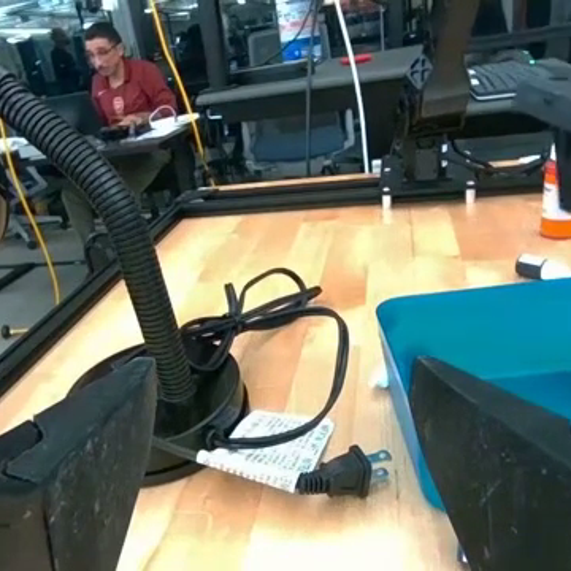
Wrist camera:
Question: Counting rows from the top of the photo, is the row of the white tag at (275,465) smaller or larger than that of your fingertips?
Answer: larger

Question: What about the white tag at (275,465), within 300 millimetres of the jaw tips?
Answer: yes

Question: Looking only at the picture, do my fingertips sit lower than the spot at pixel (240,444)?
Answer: no

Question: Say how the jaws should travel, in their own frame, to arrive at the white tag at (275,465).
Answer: 7 millimetres right, 129 millimetres down, 134 millimetres forward

